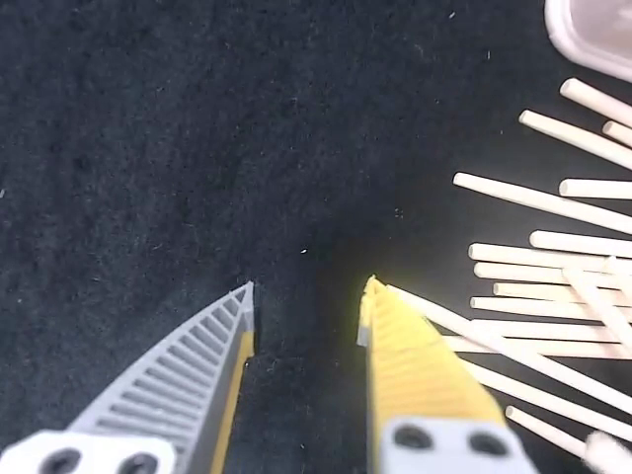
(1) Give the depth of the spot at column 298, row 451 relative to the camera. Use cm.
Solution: approx. 16.1 centimetres
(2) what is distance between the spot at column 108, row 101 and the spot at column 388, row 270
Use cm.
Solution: approx. 10.8 centimetres
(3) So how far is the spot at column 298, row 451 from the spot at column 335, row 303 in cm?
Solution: approx. 5.5 centimetres
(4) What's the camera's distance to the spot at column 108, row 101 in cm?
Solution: approx. 14.5 centimetres
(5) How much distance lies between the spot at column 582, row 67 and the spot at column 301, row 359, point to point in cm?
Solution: approx. 13.6 centimetres
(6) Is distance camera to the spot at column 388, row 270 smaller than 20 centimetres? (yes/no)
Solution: yes
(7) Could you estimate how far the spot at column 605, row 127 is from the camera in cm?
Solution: approx. 15.0 centimetres
